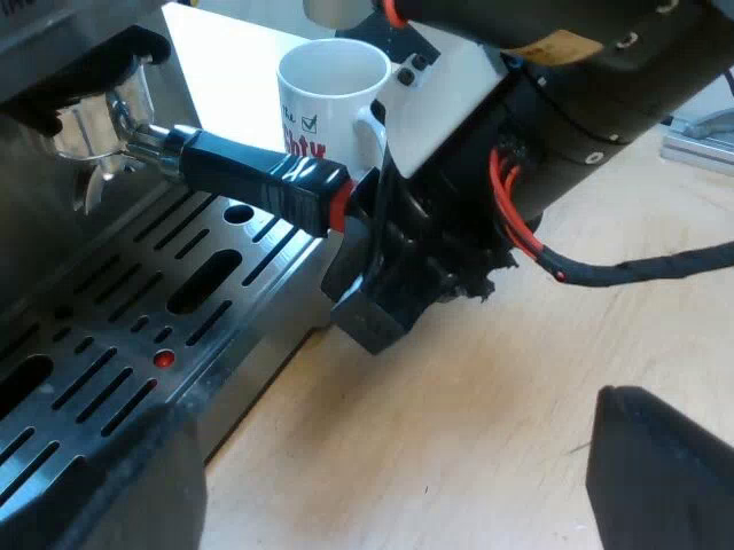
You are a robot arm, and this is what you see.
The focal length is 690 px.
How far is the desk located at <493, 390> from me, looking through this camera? ~0.414 meters
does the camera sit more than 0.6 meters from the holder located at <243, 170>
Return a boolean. false
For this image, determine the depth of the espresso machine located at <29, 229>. ~0.371 meters
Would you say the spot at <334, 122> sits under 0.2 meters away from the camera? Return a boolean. false
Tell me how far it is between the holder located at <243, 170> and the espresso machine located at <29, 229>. ~0.152 meters
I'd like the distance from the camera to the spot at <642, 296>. ~0.469 meters
